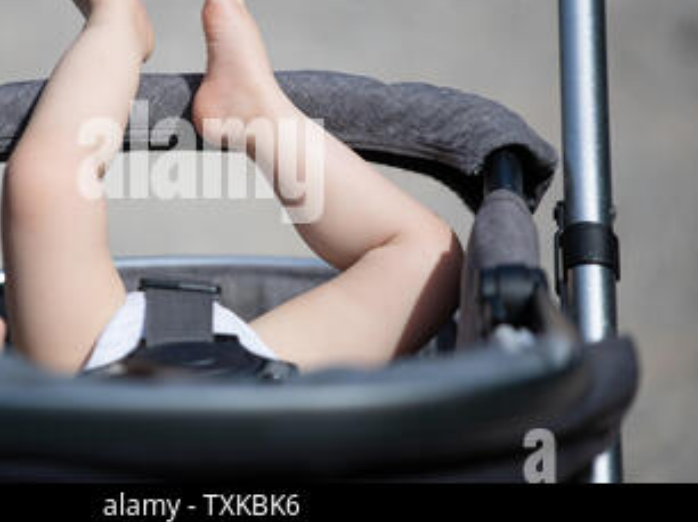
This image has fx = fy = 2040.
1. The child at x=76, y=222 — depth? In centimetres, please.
114.8cm.
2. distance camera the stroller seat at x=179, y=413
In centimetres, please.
84.9cm.
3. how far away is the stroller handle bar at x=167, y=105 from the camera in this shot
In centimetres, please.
129.6cm.
